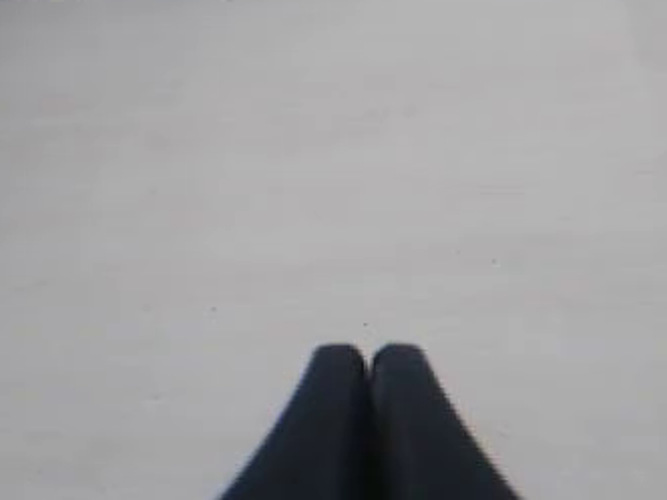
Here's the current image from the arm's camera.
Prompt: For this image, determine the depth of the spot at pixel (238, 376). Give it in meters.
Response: 0.380 meters

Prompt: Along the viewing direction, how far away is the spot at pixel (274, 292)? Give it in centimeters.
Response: 41.4 centimeters

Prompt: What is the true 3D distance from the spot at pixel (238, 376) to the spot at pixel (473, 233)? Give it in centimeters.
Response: 11.6 centimeters

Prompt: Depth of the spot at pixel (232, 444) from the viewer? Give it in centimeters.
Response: 35.5 centimeters

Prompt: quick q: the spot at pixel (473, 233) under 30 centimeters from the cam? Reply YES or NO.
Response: NO

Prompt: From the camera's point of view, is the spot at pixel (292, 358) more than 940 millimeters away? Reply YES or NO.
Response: NO

